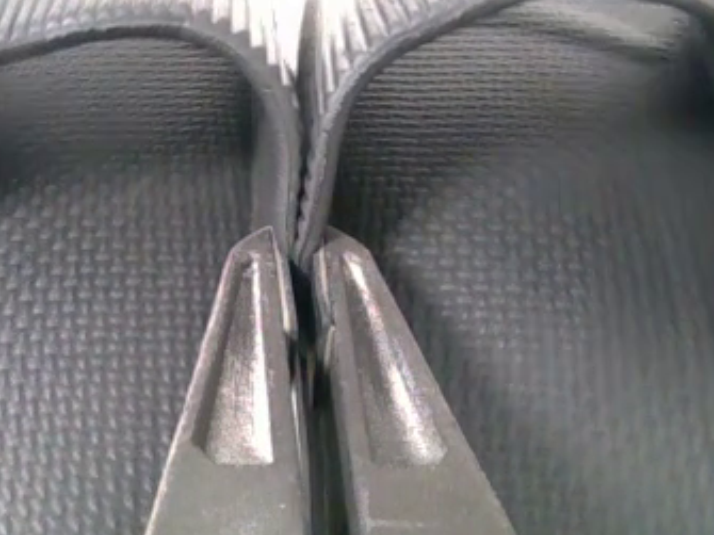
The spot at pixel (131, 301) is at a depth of one hundred twenty-two millimetres.
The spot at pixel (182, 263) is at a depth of one hundred twenty-seven millimetres.
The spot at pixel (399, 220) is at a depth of one hundred thirty-seven millimetres.
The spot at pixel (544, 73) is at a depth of one hundred fifty-four millimetres.
